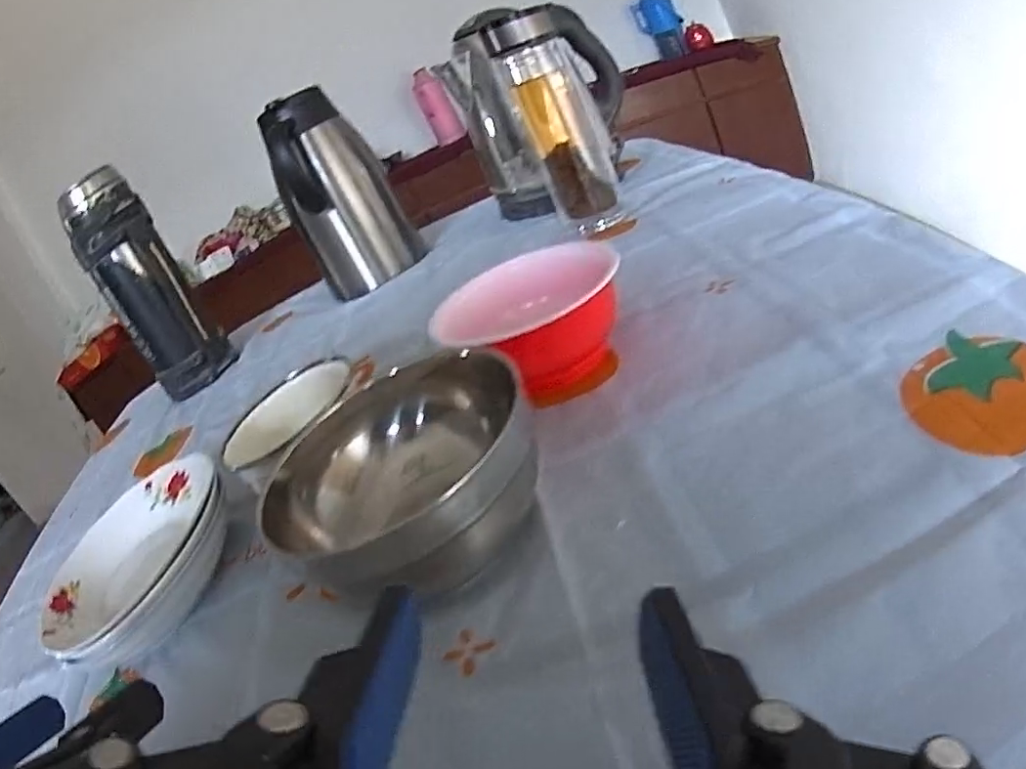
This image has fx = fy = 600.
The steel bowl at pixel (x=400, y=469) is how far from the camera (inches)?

10.7

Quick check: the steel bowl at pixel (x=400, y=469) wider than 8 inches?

No.

